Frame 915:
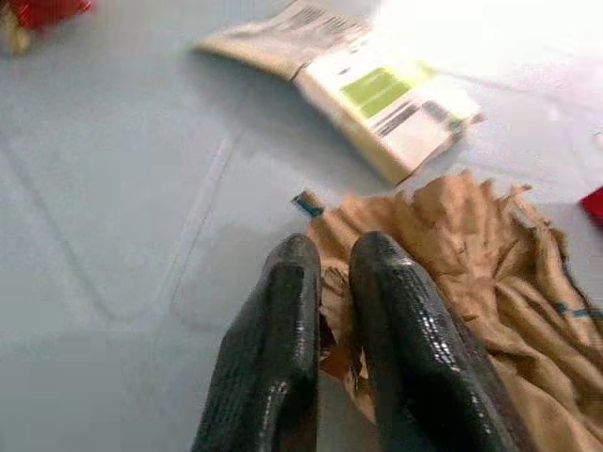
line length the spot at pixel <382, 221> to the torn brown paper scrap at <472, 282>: 3.6 centimetres
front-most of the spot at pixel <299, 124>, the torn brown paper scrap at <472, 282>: The torn brown paper scrap at <472, 282>
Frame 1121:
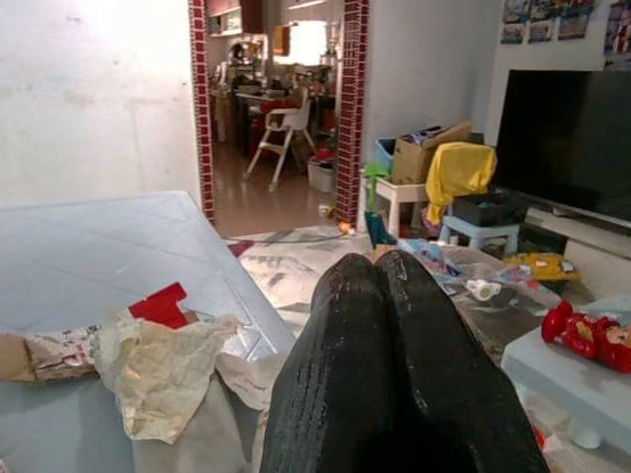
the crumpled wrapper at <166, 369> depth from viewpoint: 35.3 centimetres
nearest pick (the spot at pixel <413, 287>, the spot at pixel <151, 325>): The spot at pixel <413, 287>
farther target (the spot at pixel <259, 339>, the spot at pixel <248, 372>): The spot at pixel <259, 339>
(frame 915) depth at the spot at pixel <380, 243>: 8.5 centimetres
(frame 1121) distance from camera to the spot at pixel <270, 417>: 6.6 centimetres
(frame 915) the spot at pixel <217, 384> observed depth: 6.0 centimetres
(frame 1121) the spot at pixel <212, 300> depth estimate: 54.5 centimetres
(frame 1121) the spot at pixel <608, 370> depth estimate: 83.7 centimetres
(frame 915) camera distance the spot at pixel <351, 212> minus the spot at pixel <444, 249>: 2.1 centimetres
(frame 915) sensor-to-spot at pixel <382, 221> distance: 13.9 centimetres
